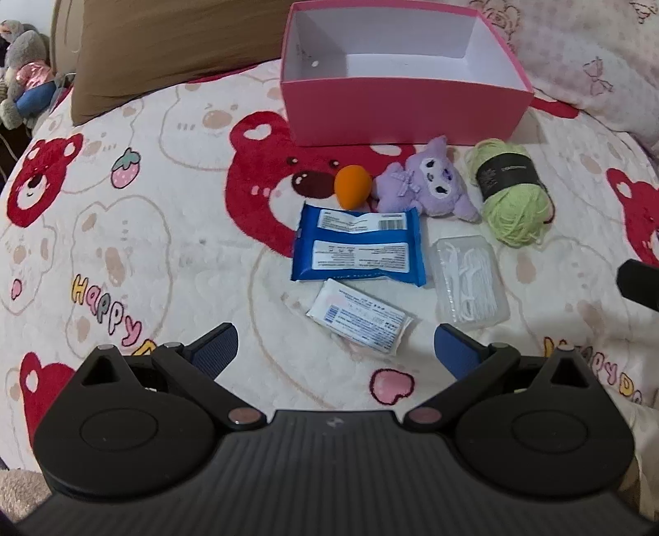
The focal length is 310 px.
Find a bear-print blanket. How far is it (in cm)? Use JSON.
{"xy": [164, 230], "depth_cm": 33.5}
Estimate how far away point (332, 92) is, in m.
0.278
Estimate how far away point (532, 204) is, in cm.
25.3
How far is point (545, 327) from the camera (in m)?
0.263
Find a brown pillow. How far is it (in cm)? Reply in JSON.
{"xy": [164, 45], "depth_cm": 37.4}
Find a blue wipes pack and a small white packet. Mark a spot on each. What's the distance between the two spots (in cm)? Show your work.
Blue wipes pack: pixel (358, 247), depth ~ 29.1 cm
Small white packet: pixel (363, 319), depth ~ 26.6 cm
Gap in the image plane ~ 6.4 cm
Depth gap = 29.1 - 26.6 = 2.5 cm
Total distance = sqrt(gap in the image plane**2 + depth gap**2) = sqrt(6.4**2 + 2.5**2) = 6.9 cm
